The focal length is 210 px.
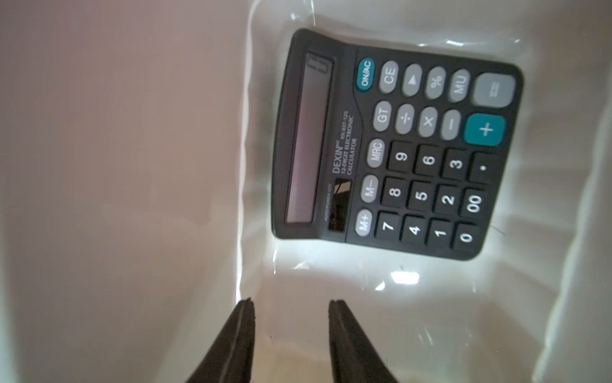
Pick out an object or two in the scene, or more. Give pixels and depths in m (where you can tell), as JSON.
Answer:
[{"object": "black calculator", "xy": [397, 146], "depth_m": 0.136}, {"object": "storage box", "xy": [115, 166]}]

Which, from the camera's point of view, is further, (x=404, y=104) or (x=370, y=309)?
(x=370, y=309)

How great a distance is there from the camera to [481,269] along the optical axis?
0.160 meters

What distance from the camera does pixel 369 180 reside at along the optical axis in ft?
0.461

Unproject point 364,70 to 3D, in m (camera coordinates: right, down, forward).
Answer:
(0.043, -0.070, 0.133)

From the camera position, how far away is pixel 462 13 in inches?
5.58

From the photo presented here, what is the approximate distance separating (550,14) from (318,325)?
262 millimetres

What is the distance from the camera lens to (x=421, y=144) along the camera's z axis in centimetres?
13.6

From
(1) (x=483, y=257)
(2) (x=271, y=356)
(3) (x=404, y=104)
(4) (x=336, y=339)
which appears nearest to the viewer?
(4) (x=336, y=339)

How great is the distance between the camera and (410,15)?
0.483 ft

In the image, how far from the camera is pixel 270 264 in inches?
7.54

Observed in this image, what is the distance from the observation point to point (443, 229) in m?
0.142

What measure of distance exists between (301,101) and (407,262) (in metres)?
0.139

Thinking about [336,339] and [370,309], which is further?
[370,309]

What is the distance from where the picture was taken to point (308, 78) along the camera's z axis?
0.131 meters

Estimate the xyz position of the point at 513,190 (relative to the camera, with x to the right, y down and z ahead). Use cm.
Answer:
(15.2, -0.1, 14.9)

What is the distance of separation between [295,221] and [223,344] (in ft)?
0.282

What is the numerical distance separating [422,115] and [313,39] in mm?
79
